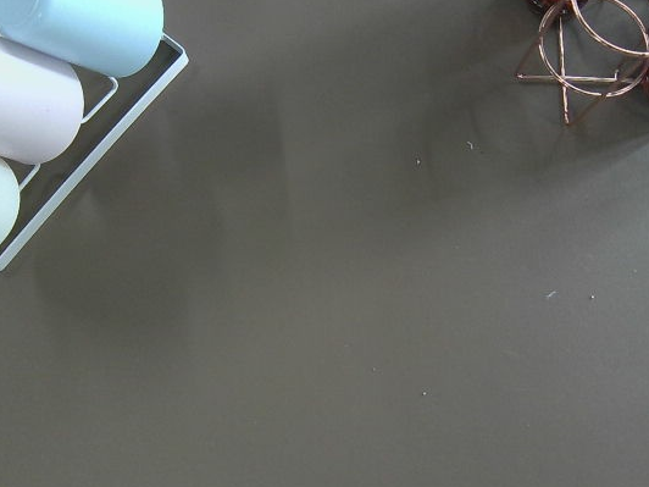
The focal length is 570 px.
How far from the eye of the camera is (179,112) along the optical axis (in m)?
0.471

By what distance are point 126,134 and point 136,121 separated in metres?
0.014

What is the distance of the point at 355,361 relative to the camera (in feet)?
1.420

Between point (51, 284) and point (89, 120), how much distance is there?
0.444ft

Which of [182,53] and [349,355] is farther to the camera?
[182,53]

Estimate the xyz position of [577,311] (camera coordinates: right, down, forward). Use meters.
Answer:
(0.200, 0.054, 0.441)

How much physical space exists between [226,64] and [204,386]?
0.262m

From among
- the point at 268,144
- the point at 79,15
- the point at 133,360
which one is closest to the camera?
the point at 79,15

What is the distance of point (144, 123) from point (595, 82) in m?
0.381

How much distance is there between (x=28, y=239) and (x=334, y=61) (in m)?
0.284

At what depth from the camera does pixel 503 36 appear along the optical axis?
0.487 m

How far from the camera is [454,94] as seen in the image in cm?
47.6

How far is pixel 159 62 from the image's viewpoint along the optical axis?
47.6 centimetres

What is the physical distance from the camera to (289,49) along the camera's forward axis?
1.582 ft

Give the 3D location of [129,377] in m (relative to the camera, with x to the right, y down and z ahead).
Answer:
(-0.145, 0.100, 0.430)

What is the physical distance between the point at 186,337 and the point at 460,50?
328mm

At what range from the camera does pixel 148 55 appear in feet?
1.259

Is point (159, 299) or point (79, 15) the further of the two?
point (159, 299)

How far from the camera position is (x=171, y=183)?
0.459 metres

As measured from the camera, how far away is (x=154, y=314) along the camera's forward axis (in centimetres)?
43.9

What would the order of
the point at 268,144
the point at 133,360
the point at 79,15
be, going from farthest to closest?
the point at 268,144
the point at 133,360
the point at 79,15

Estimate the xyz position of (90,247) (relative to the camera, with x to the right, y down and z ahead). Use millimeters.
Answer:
(-182, 3, 448)

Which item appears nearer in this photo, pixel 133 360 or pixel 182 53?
pixel 133 360
